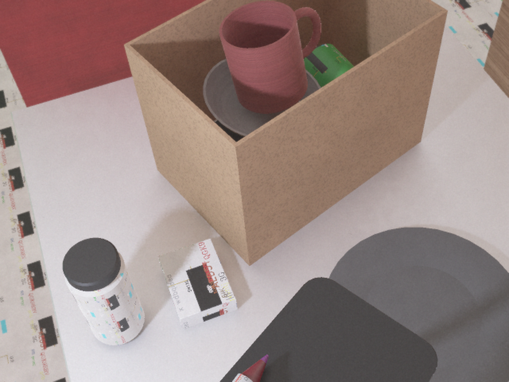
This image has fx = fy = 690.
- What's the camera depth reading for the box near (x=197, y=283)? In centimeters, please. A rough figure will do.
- 79 cm
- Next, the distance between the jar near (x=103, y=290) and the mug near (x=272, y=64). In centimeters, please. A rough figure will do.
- 29 cm
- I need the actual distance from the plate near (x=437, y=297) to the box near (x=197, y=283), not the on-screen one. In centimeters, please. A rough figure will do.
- 28 cm
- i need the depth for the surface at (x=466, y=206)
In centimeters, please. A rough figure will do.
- 87 cm
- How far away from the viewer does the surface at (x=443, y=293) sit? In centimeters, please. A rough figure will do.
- 79 cm
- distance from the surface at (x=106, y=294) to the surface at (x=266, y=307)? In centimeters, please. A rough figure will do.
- 20 cm
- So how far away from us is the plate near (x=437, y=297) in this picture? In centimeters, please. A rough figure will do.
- 79 cm
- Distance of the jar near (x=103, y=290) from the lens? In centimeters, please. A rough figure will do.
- 69 cm
